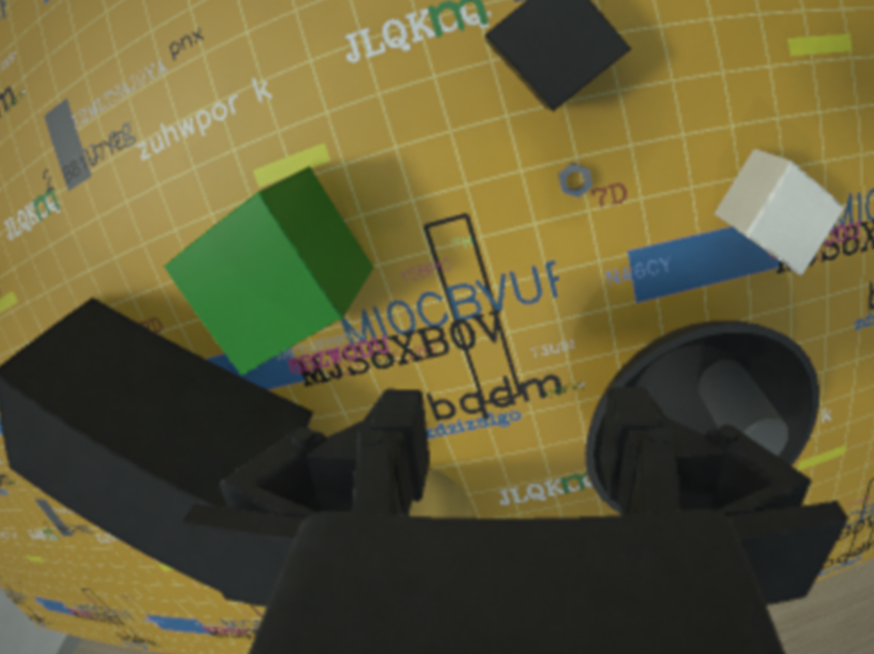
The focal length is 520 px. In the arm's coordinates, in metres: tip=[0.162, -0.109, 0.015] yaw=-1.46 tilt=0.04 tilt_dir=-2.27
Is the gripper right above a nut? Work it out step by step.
Nut: at (580, 188)
Going straight down, the gripper lands at: (509, 311)
Gap right in the image ≈ 0.023 m
Gap up in the image ≈ 0.045 m
Image right, in the arm's axes = (cos(yaw), sin(yaw)) = (cos(-1.46), sin(-1.46)) = (0.111, -0.994)
Image up, in the arm's axes = (-sin(yaw), cos(yaw)) = (0.994, 0.111)
Move = gap right × image right + gap up × image up = 0.023 × (0.111, -0.994) + 0.045 × (0.994, 0.111) = (0.047, -0.018) m
New position = tip + move = (0.162, -0.109) + (0.047, -0.018) = (0.209, -0.127) m
Length of the move = √(0.047² + (-0.018)²) = 0.050 m
Lined up (within 0.02 m)? 0.050 ≥ 0.02, so no
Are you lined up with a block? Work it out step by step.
Block: at (272, 270)
Going straight down, the gripper lands at: (509, 311)
Gap right in the image ≈ -0.065 m
Gap up in the image ≈ 0.033 m
Image right, in the arm's axes = (cos(yaw), sin(yaw)) = (cos(-1.46), sin(-1.46)) = (0.111, -0.994)
Image up, in the arm's axes = (-sin(yaw), cos(yaw)) = (0.994, 0.111)
Move = gap right × image right + gap up × image up = -0.065 × (0.111, -0.994) + 0.033 × (0.994, 0.111) = (0.026, 0.068) m
New position = tip + move = (0.162, -0.109) + (0.026, 0.068) = (0.188, -0.041) m
Length of the move = √(0.026² + 0.068²) = 0.073 m
Lined up (within 0.02 m)? 0.073 ≥ 0.02, so no
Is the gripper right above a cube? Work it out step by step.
Cube: at (558, 41)
Going straight down, the gripper lands at: (509, 311)
Gap right in the image ≈ 0.013 m
Gap up in the image ≈ 0.089 m
Image right, in the arm's axes = (cos(yaw), sin(yaw)) = (cos(-1.46), sin(-1.46)) = (0.111, -0.994)
Image up, in the arm's axes = (-sin(yaw), cos(yaw)) = (0.994, 0.111)
Move = gap right × image right + gap up × image up = 0.013 × (0.111, -0.994) + 0.089 × (0.994, 0.111) = (0.090, -0.003) m
New position = tip + move = (0.162, -0.109) + (0.090, -0.003) = (0.252, -0.112) m
Length of the move = √(0.090² + (-0.003)²) = 0.090 m
Lined up (within 0.02 m)? 0.090 ≥ 0.02, so no
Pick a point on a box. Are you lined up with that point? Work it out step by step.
Box: at (132, 428)
Going straight down, the gripper lands at: (509, 311)
Gap right in the image ≈ -0.129 m
Gap up in the image ≈ -0.016 m
Image right, in the arm's axes = (cos(yaw), sin(yaw)) = (cos(-1.46), sin(-1.46)) = (0.111, -0.994)
Image up, in the arm's axes = (-sin(yaw), cos(yaw)) = (0.994, 0.111)
Move = gap right × image right + gap up × image up = -0.129 × (0.111, -0.994) + (-0.016) × (0.994, 0.111) = (-0.030, 0.126) m
New position = tip + move = (0.162, -0.109) + (-0.030, 0.126) = (0.132, 0.017) m
Length of the move = √((-0.030)² + 0.126²) = 0.130 m
Lined up (within 0.02 m)? 0.130 ≥ 0.02, so no
